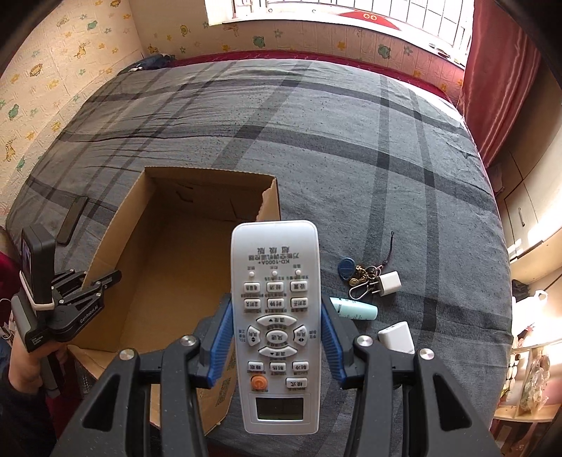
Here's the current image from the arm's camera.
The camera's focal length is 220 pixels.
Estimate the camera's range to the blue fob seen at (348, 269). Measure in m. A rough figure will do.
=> Roughly 0.30 m.
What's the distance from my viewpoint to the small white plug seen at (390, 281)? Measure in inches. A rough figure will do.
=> Roughly 11 in.
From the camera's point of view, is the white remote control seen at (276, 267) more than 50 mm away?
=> Yes.
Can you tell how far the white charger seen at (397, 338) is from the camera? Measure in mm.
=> Roughly 237 mm.
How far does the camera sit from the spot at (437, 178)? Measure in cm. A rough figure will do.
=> Roughly 38 cm.
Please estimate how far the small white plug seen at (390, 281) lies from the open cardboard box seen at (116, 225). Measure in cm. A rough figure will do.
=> Roughly 40 cm.
